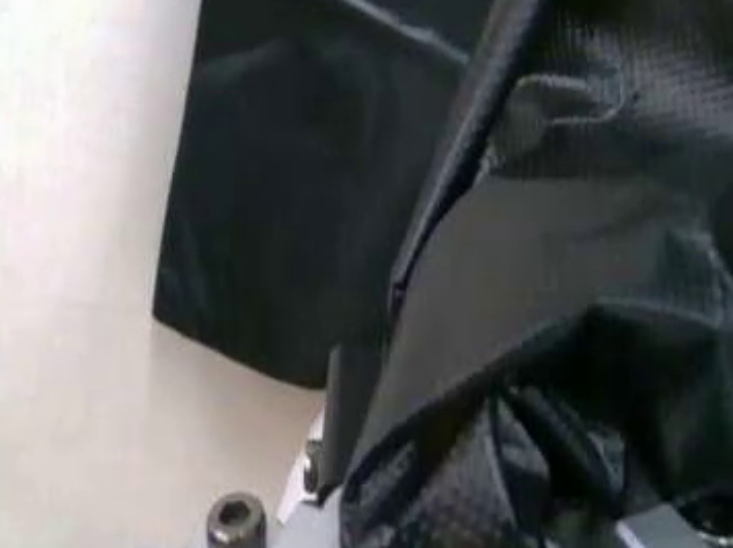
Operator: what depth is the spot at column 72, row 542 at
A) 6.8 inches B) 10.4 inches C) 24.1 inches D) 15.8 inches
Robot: D
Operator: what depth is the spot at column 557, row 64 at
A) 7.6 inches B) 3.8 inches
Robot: B
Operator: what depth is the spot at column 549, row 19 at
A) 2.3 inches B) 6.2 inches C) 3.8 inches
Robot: C
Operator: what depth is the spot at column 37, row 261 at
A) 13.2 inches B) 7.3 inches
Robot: A
